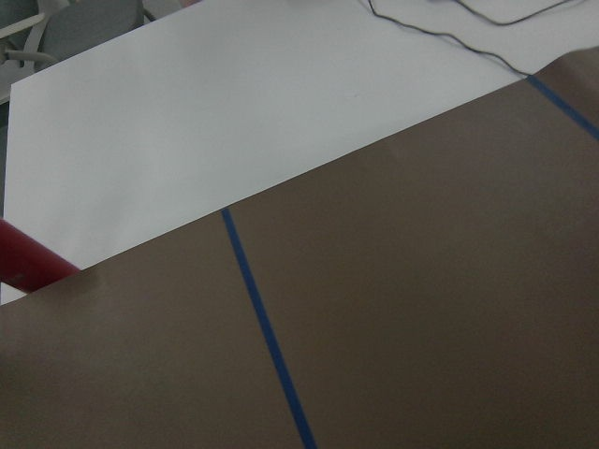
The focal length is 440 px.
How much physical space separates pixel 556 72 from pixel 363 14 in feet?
1.450

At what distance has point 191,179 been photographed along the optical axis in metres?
0.691

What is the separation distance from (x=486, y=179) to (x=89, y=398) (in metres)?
0.459

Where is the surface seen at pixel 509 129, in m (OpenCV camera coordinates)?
(0.237, -0.111, 0.492)

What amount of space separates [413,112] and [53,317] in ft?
1.843

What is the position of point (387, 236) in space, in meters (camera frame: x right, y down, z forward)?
(0.090, 0.009, 0.450)

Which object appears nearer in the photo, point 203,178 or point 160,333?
point 160,333

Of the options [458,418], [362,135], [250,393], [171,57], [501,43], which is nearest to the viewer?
[458,418]

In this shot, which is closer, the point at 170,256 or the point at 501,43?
the point at 170,256

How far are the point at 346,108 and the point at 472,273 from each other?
0.393 meters

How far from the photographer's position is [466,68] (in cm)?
70.8

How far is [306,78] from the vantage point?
2.539ft

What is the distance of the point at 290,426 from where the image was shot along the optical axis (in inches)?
14.62

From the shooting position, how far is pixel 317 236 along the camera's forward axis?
467 mm

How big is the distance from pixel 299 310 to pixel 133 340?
0.571 ft

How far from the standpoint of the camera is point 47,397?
1.417 feet

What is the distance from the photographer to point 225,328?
43.2 cm

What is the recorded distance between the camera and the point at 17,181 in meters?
0.776

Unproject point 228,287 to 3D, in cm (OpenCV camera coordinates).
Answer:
(-7.4, 6.4, 45.6)

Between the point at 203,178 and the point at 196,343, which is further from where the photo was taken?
the point at 203,178

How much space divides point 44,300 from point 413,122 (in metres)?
0.551

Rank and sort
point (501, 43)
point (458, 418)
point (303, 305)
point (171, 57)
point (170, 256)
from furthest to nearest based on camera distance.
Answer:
point (171, 57) > point (501, 43) > point (170, 256) > point (303, 305) > point (458, 418)

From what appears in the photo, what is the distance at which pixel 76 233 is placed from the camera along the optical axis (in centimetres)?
67.8
